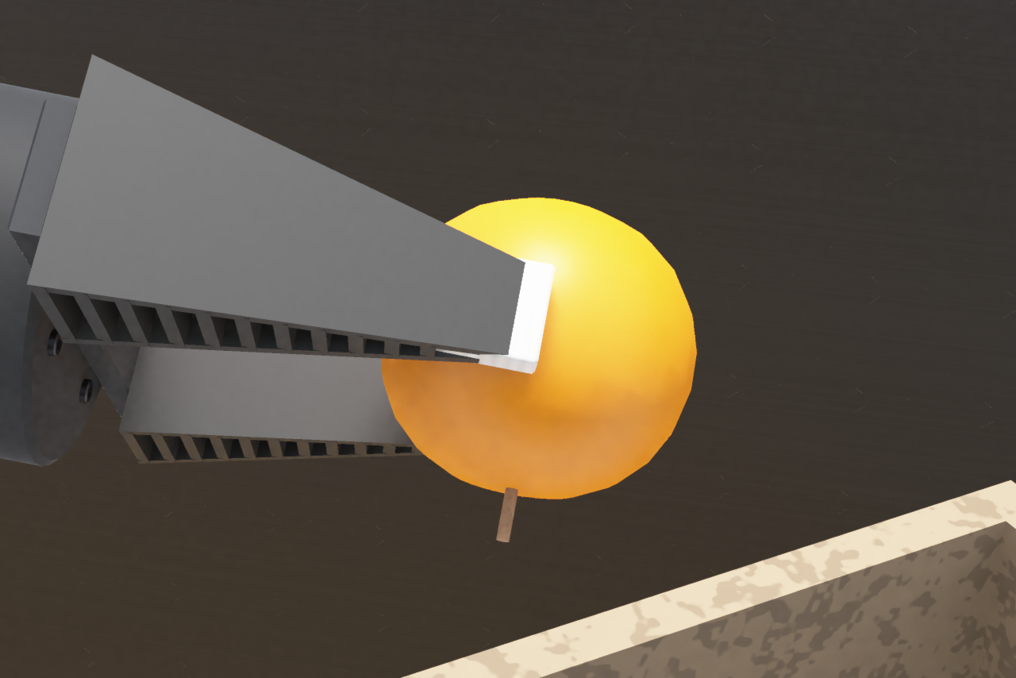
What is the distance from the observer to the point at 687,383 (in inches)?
12.58

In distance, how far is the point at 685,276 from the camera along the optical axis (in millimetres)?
654

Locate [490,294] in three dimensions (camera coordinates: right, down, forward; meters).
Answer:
(-0.003, -0.008, 0.290)

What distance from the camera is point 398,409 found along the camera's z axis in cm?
31.9

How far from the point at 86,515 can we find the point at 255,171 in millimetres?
536

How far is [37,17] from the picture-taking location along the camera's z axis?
653 millimetres

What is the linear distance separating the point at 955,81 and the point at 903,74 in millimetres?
18

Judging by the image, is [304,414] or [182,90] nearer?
[304,414]

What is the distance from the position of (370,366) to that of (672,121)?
0.292m

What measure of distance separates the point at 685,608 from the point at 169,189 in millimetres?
131

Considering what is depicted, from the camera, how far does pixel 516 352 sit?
289 millimetres

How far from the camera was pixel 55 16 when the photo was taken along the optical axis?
0.651 m

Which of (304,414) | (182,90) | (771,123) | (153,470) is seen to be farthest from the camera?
(153,470)

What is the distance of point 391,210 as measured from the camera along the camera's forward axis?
0.286 meters

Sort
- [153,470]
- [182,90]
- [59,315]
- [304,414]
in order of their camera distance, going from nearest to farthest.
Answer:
[59,315] < [304,414] < [182,90] < [153,470]

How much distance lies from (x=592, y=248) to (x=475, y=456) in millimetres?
44

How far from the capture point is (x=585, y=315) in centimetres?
30.0

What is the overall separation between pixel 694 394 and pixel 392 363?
378mm

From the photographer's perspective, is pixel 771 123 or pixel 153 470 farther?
pixel 153 470

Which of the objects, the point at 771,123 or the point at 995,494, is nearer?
the point at 995,494

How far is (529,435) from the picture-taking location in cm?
30.3

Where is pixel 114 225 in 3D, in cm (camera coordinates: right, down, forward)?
(-6.3, -1.8, 26.7)

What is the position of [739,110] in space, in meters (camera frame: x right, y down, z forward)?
(0.086, -0.084, 0.615)
